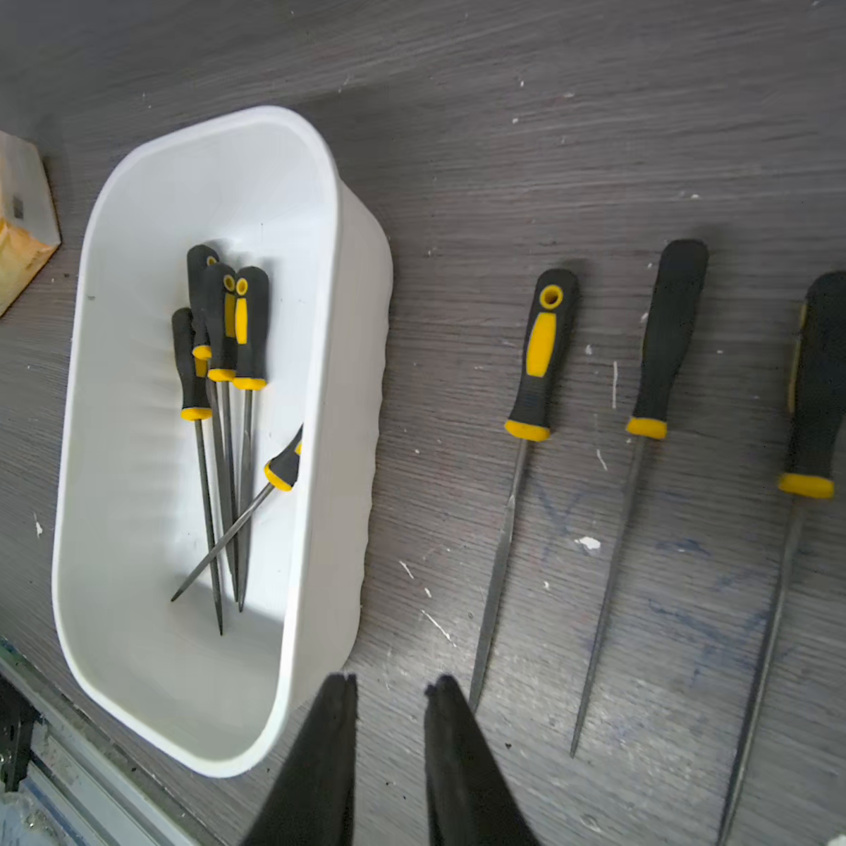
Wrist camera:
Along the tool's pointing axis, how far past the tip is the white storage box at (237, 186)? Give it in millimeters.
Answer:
About 188 mm, forward only.
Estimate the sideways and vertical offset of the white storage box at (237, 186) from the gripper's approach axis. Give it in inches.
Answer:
It's 3.2 in left and 3.2 in up in the gripper's frame.
